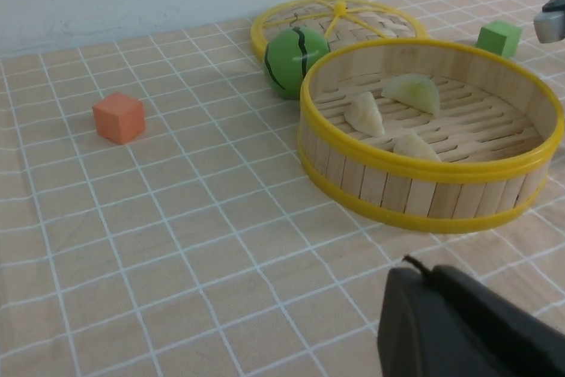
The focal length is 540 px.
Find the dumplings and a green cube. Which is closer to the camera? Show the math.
Dumplings: at (365, 115), depth ≈ 50.2 cm
Green cube: at (498, 38), depth ≈ 62.3 cm
Compare the depths: 50.2 < 62.3
Answer: dumplings
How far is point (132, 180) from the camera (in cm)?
50.8
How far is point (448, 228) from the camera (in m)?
0.443
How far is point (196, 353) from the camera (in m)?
0.362
